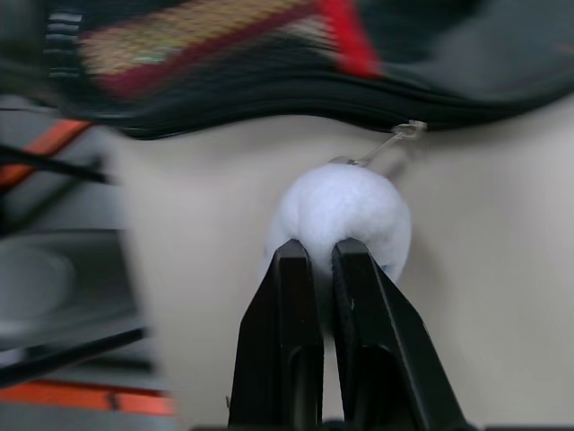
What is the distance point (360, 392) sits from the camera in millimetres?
65

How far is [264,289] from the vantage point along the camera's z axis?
0.248 feet

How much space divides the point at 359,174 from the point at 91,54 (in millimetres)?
130

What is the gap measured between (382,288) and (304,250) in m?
0.021

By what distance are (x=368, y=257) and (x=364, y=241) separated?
0.012 metres

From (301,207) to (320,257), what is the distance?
0.015 metres

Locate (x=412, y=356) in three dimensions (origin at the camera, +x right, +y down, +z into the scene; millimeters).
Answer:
(23, 24, 61)

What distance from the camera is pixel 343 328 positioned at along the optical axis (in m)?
0.073

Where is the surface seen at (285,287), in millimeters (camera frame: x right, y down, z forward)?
(1, 15, 72)

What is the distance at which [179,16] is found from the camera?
5.92 inches

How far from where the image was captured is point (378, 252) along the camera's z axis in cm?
9.2

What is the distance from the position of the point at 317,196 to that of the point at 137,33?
0.385 ft

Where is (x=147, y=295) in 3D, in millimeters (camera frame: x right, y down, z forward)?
(-57, 34, 150)

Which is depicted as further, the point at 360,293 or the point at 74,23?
the point at 74,23

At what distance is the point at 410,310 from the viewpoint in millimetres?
70

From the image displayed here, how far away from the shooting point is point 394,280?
0.334ft

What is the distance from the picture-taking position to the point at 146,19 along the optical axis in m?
0.151

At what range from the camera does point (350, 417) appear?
0.231ft

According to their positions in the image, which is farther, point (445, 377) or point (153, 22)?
point (153, 22)

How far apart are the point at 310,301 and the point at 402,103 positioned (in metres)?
0.099
